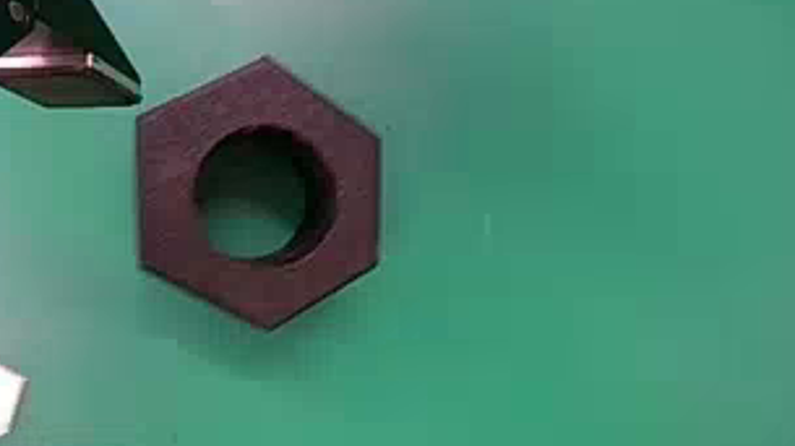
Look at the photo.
what depth is the black hexagonal nut at Answer: 19.4 centimeters
Find the true width of the black hexagonal nut. Answer: 8.4 centimeters
